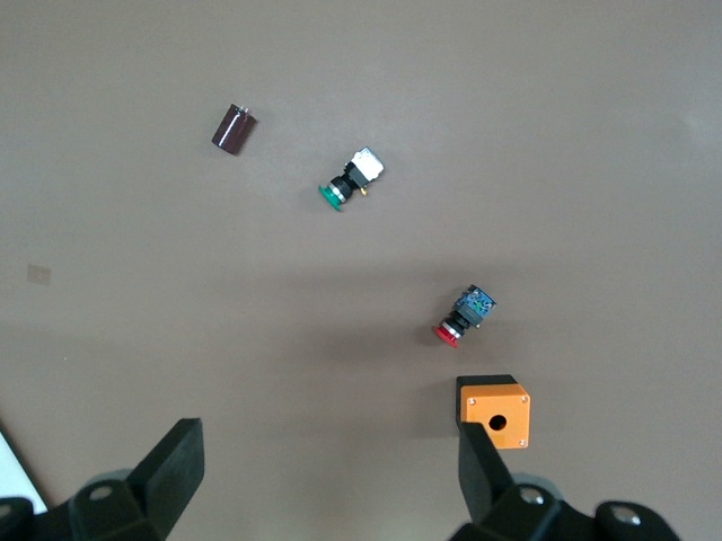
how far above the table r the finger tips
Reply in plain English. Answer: The drop is 40.0 centimetres.
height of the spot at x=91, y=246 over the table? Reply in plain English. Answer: Its height is 0.0 centimetres.
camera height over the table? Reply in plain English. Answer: It's 55.1 centimetres up.
